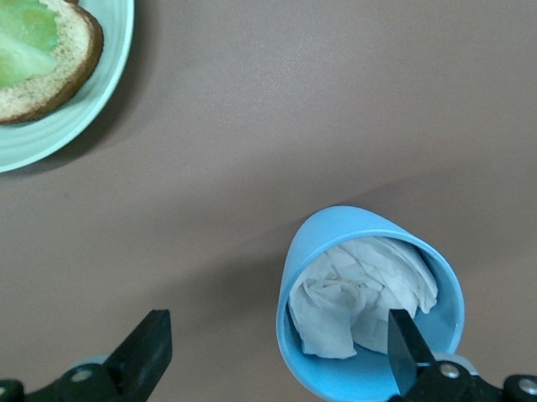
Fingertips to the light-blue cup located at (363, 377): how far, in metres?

~0.048 metres.

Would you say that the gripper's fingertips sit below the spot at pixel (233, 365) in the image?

No.

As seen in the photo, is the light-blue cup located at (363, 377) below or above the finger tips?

Below.

